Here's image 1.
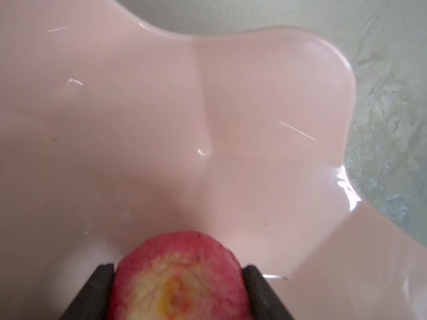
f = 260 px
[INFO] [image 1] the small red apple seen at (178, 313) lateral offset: Right 1mm
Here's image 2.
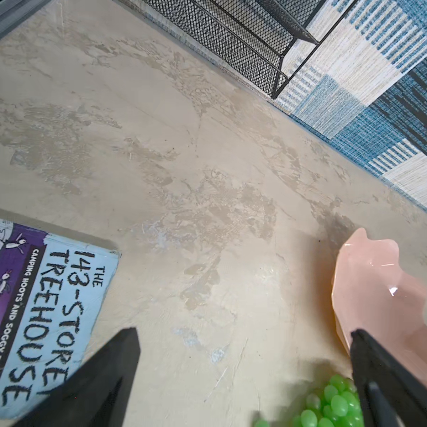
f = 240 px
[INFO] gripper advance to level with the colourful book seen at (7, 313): 74mm
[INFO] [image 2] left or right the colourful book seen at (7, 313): Left
